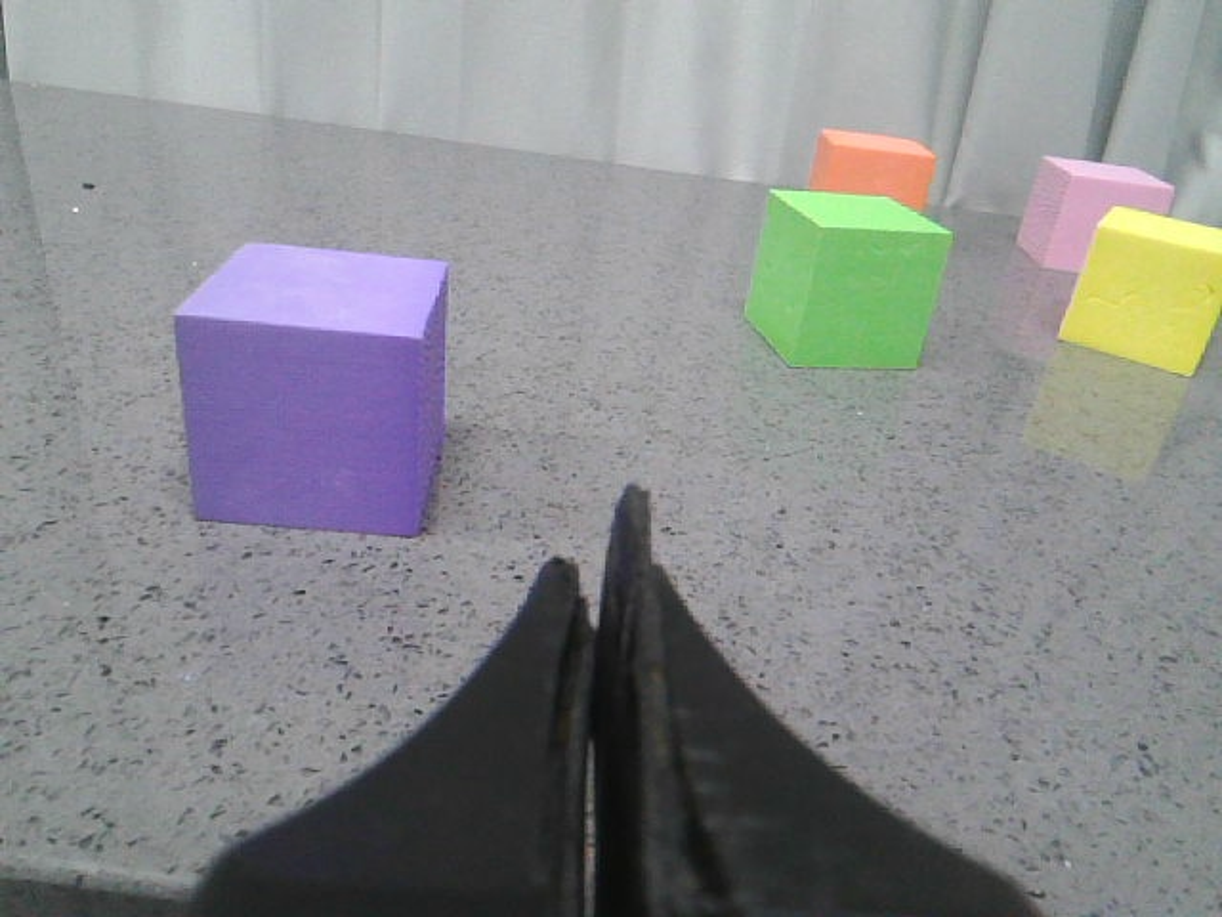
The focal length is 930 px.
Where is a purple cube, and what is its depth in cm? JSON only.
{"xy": [312, 348], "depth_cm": 23.1}
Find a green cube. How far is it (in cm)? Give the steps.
Location: (850, 266)
Edge pixels: (757, 264), (936, 301)
Apparent size = √((936 − 757)² + (301 − 264)²) = 183 px
True size ≈ 8.0 cm
Depth = focal length × true size ÷ apparent size = 930 × 8.0 ÷ 183 = 40.7 cm
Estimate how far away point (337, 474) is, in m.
0.25
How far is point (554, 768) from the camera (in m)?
0.07
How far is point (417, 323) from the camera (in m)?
0.24
